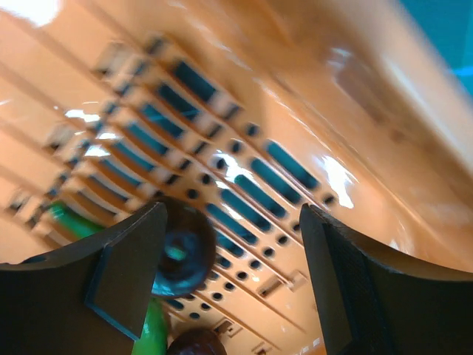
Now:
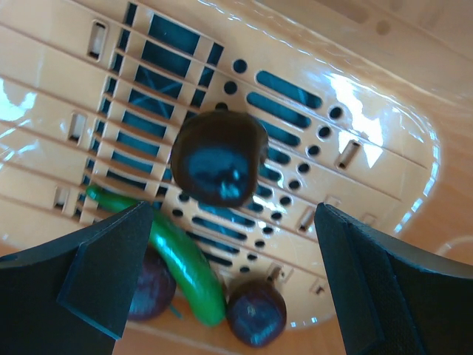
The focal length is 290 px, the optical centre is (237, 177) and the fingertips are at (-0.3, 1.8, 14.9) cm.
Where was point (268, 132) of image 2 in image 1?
[257, 197]
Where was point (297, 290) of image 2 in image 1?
[240, 346]
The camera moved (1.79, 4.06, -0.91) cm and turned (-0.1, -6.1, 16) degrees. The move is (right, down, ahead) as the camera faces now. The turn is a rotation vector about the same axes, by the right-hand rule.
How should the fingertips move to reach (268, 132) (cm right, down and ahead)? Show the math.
In image 1: (257, 197)
Lens distortion: small
Without the rotation = (257, 197) rotated by (0.1, 6.1, -16) degrees = (293, 186)
Parallax in y = 186 - 132 = 54 px
Pixels from centre = 186 - 177 = 9 px
Depth = (focal length * move down - pixels from centre * move ahead) / parallax = (290 * 4.06 - 9 * (-0.91)) / 54 = (1177.4 - (-8.19)) / 54 = 1185.59 / 54 = 22.0 cm
Right of the camera = (x - centre x) * depth / focal length = (268 - 237) * 22.0 / 290 = 2.4 cm
Down from the camera = (y - centre y) * depth / focal length = (132 - 177) * 22.0 / 290 = -3.4 cm
From the fingertips = (right, down, depth) - fingertips = (2.4, -3.4, 22.0) - (-0.3, 1.8, 14.9) = (2.7, -5.2, 7.1) cm
Between the fingers? no
